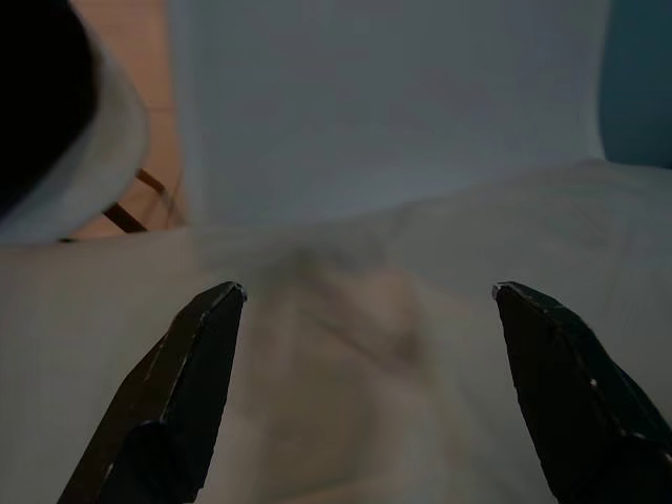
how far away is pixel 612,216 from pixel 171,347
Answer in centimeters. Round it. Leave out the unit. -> 35
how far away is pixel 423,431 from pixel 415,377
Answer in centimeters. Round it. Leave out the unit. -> 3
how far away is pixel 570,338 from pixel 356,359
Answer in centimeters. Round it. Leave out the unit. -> 19
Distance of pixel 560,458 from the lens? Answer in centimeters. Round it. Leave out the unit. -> 8
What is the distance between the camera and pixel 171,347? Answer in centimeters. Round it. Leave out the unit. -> 8
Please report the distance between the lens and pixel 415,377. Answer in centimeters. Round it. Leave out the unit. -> 25
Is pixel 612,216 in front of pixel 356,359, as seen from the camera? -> Nope
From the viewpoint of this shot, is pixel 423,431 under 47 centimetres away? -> Yep
